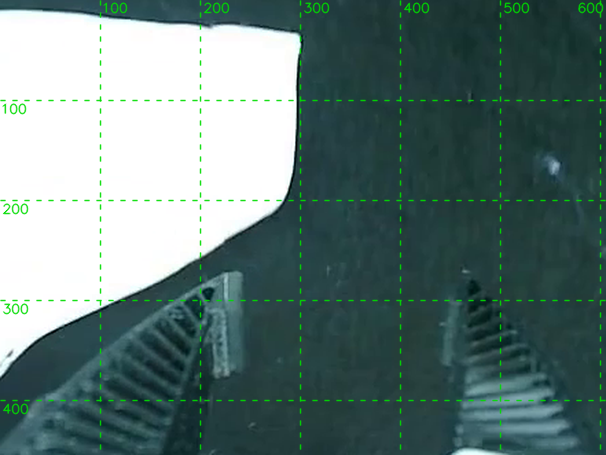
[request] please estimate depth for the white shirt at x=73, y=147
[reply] 7.2 inches
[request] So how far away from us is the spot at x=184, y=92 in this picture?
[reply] 6.9 inches
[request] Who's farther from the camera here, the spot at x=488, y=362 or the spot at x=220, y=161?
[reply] the spot at x=220, y=161
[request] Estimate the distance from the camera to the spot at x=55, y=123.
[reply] 7.0 inches
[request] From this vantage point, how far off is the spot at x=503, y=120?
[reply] 7.2 inches
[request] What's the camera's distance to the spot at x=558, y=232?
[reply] 8.1 inches
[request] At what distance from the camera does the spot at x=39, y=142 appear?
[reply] 7.1 inches
